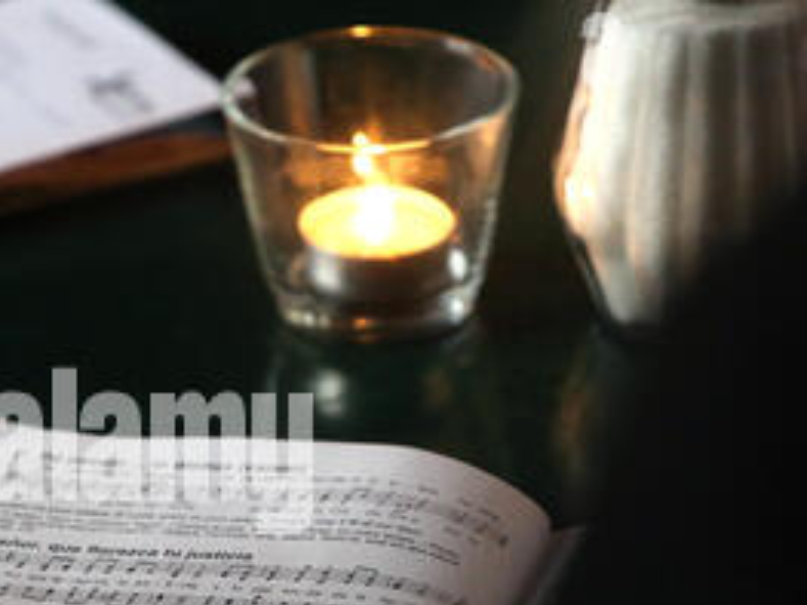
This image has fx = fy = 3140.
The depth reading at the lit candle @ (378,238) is 76.4 cm.
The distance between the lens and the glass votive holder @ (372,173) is 76.2 cm.
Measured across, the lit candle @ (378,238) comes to 3.9 cm.
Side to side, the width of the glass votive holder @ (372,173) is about 7.6 cm.
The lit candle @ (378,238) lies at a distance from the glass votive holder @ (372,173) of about 1.6 cm.
